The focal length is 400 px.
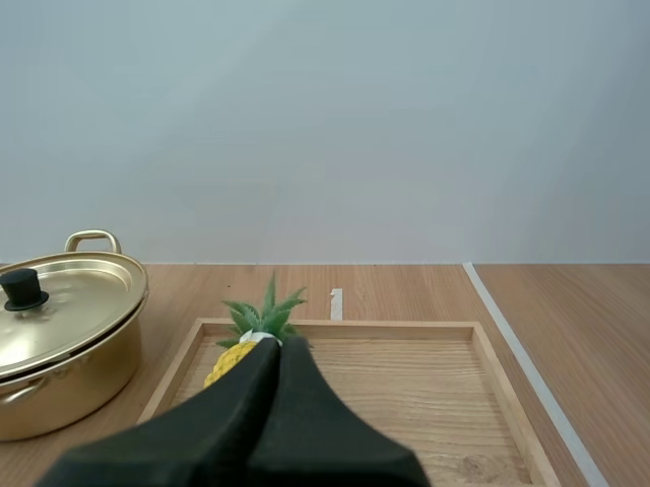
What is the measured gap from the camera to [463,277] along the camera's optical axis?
1.555 feet

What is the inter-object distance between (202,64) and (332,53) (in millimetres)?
135

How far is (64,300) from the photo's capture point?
0.303 m

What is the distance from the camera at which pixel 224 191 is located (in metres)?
0.471

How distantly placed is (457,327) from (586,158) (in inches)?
10.28

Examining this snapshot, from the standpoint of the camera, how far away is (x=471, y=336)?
0.353 meters

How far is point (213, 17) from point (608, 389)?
48.5 cm

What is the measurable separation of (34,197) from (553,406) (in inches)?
23.45

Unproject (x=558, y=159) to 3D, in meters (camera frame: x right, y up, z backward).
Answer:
(0.261, 0.100, -0.441)

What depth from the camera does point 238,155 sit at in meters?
0.450

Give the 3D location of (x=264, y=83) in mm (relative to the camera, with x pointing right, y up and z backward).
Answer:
(-66, 173, -413)

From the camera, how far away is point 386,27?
386mm

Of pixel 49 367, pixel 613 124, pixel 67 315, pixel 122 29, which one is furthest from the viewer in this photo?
pixel 613 124

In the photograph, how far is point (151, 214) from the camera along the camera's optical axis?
0.488 meters

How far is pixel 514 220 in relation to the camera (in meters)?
0.477

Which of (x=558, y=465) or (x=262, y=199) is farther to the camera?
(x=262, y=199)

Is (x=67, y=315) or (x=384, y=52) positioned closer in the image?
(x=67, y=315)

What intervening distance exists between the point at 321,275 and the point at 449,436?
0.255 m

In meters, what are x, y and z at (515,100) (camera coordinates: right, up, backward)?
(0.199, 0.156, -0.414)

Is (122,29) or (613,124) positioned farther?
(613,124)

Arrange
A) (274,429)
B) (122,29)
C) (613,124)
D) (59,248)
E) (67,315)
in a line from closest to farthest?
(274,429) → (67,315) → (122,29) → (613,124) → (59,248)

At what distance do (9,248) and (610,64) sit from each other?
2.444ft

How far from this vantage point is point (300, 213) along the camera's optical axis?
18.96 inches
